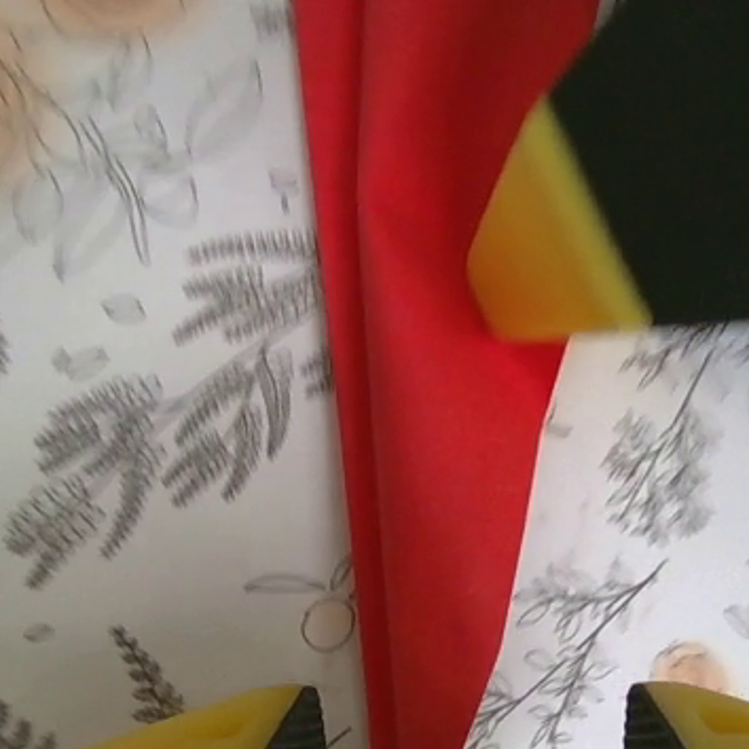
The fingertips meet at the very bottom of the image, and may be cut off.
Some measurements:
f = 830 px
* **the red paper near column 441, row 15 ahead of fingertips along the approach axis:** 96 millimeters
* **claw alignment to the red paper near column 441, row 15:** 6 millimeters left, 73 millimeters up
